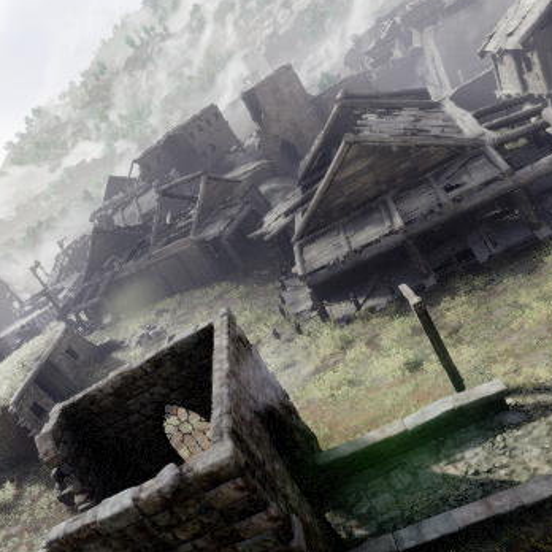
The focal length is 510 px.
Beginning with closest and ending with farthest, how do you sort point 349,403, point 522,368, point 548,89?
point 522,368, point 349,403, point 548,89

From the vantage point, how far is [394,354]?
63.2 feet

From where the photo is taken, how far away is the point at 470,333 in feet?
59.5

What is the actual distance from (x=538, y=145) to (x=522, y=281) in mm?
10700

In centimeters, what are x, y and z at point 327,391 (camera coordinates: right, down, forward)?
(174, 417, 1831)

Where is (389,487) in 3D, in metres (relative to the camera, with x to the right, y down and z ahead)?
(2.73, 5.27, 12.65)

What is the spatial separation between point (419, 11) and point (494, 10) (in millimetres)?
33367

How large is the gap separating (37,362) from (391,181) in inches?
766

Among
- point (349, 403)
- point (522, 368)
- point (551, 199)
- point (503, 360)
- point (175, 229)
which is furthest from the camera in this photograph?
point (175, 229)

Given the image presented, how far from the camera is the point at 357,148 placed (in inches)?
922

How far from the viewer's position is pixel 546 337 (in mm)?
15646

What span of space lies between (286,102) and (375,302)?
119 ft

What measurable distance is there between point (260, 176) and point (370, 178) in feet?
109

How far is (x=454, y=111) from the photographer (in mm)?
28796

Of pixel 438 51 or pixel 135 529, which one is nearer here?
pixel 135 529

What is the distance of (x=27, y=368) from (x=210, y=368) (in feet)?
52.0

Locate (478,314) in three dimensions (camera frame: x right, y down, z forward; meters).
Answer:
(6.78, 1.48, 18.94)

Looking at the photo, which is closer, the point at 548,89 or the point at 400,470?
the point at 400,470

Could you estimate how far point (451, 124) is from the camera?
27156 millimetres

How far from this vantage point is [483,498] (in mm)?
10462

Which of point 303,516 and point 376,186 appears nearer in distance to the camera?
point 303,516

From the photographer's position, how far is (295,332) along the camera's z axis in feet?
81.8

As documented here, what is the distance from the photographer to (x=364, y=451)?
13222 mm
